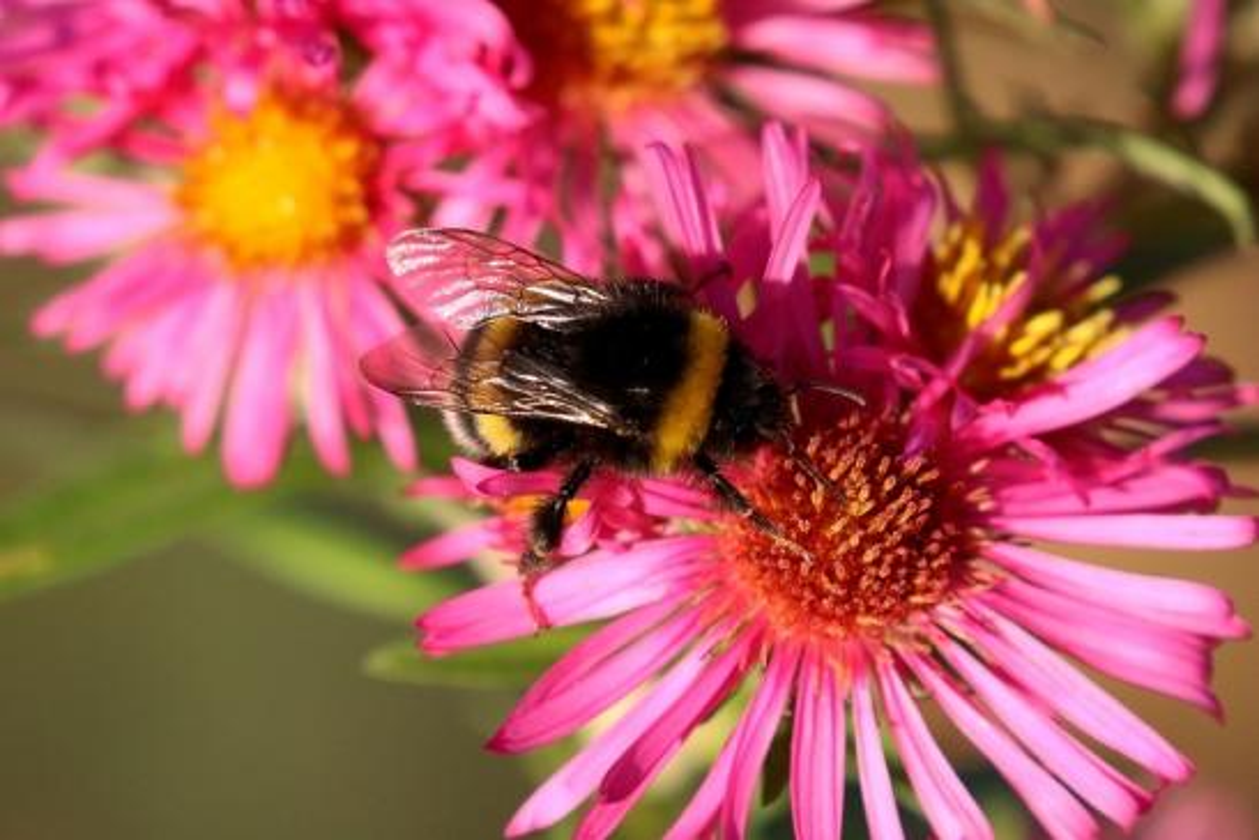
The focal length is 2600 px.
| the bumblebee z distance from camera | 4.3 inches |
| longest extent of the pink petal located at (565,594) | 0.5 inches |
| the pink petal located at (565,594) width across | 0.1 inches |
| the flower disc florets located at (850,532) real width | 0.4 inches |
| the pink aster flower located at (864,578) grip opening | 1.4 inches |
